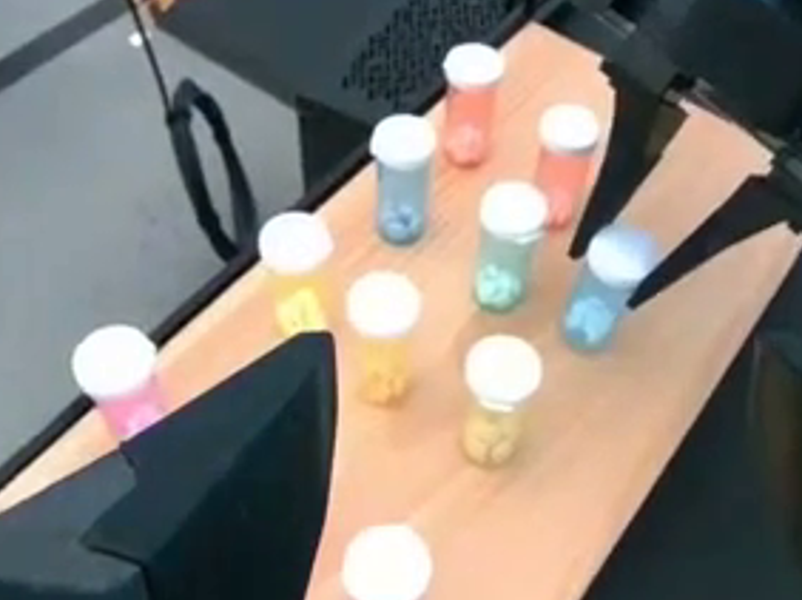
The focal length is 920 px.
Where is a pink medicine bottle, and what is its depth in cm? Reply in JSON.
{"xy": [112, 356], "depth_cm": 32.0}
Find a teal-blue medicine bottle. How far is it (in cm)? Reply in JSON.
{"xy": [624, 251], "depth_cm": 36.2}
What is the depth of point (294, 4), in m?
1.923
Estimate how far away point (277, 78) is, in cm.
178.3
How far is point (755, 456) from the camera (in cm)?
42.8
